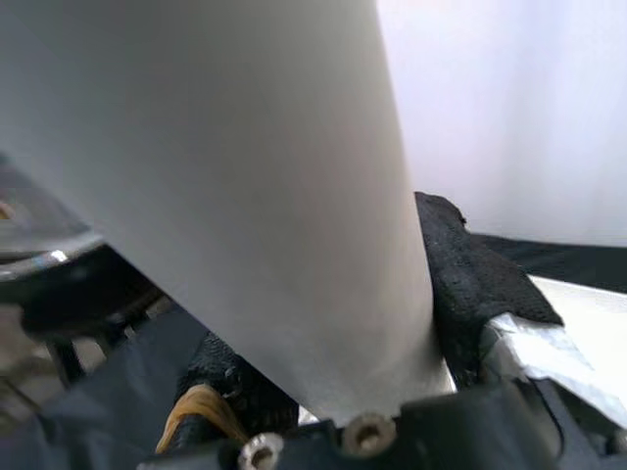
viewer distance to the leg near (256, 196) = 4.9 cm.
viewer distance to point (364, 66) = 5.1 cm.
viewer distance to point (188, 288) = 6.1 cm.
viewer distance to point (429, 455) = 5.3 cm.
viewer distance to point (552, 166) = 50.6 cm.
